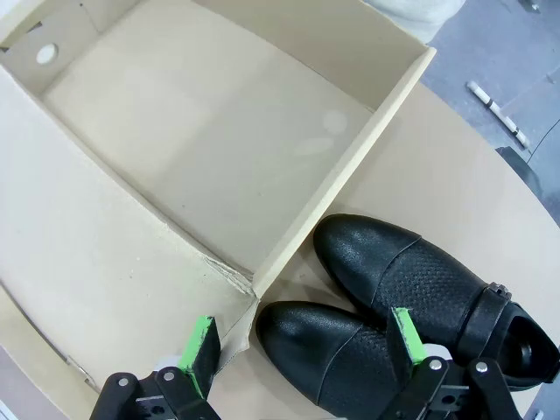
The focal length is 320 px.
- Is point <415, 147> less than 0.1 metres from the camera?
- Nope.
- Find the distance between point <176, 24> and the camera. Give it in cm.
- 28.3 centimetres.
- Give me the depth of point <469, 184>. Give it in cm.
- 26.4 centimetres.
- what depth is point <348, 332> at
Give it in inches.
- 8.3 inches.
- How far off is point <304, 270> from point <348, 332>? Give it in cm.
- 6.5 centimetres.
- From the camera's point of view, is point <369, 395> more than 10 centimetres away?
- Yep.
